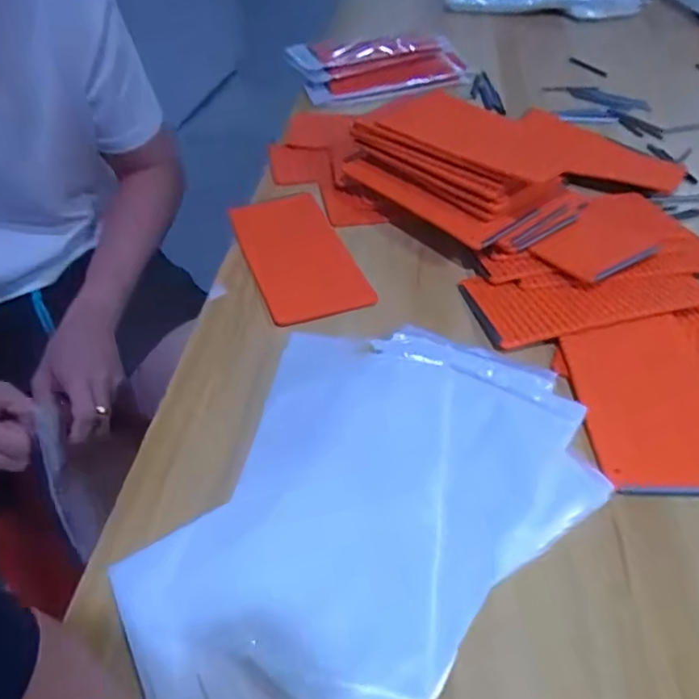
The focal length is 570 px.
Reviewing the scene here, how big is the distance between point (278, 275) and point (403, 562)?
300mm

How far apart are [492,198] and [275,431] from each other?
0.31m

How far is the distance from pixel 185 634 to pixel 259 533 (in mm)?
68

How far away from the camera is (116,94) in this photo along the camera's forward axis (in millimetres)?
597

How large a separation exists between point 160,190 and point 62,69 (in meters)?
0.20

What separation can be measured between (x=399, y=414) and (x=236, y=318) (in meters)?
0.18

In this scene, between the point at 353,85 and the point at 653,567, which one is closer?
the point at 653,567

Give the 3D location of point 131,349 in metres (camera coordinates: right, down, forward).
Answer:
(-0.236, 0.000, 0.602)

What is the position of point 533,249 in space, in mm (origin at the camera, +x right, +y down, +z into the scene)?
(174, -96, 548)

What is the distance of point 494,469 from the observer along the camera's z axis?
0.37 meters

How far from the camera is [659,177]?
2.256 feet

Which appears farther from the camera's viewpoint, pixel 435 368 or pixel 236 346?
pixel 236 346

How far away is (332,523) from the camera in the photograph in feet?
1.17

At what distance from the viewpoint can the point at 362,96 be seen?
84.5 cm

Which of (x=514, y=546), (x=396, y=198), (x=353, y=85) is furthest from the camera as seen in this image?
(x=353, y=85)

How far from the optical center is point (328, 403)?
419mm

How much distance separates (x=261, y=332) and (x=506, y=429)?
0.21m

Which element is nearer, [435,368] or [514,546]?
[514,546]

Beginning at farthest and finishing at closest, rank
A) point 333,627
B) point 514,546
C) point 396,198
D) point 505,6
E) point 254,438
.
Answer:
point 505,6 > point 396,198 > point 254,438 > point 514,546 > point 333,627

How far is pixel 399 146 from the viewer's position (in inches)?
23.30

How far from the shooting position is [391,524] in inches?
13.92

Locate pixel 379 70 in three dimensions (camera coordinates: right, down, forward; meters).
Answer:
(0.047, -0.438, 0.878)

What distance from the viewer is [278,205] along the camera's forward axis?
23.69 inches
